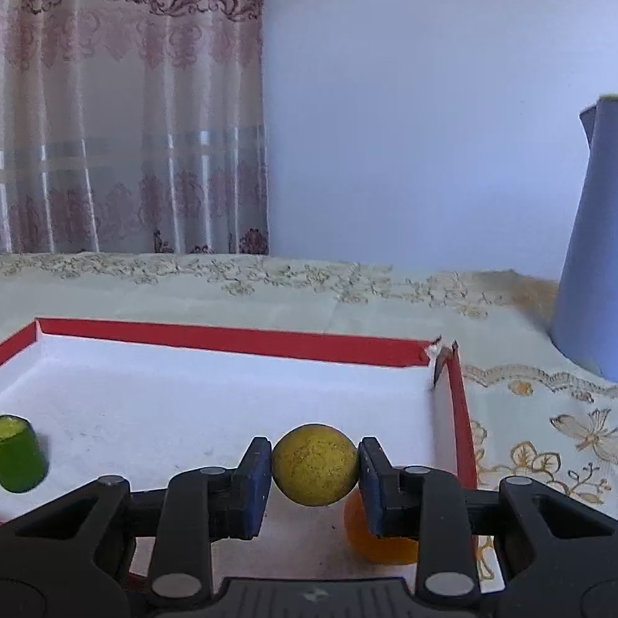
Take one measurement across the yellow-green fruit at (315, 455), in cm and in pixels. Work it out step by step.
True size ≈ 2.4 cm
Endpoints: (315, 424), (315, 505)
Size in the image = 505 - 424 = 81 px
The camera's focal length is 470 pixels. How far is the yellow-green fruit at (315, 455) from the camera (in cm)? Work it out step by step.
Depth = focal length · true size / size in the image = 470 · 2.4 / 81 = 13.9 cm
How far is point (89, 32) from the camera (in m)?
0.754
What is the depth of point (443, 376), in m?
0.288
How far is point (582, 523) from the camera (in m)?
0.070
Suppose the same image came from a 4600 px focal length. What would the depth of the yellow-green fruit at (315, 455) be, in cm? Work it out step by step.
Depth = focal length · true size / size in the image = 4600 · 2.4 / 81 = 136.3 cm
